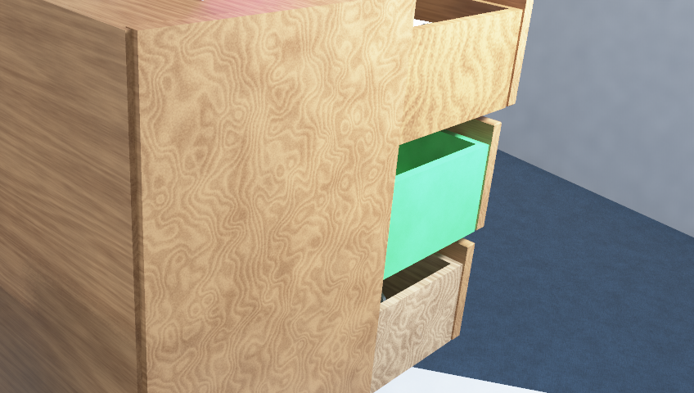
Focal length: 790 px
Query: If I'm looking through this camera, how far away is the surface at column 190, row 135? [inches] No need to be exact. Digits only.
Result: 16
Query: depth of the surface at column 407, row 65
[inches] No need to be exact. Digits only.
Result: 21
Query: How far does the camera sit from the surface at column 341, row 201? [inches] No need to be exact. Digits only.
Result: 21
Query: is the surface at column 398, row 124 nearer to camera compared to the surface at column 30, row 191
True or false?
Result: false
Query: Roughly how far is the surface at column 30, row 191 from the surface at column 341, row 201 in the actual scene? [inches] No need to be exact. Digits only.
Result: 8
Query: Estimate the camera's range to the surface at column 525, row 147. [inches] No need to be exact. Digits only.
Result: 149
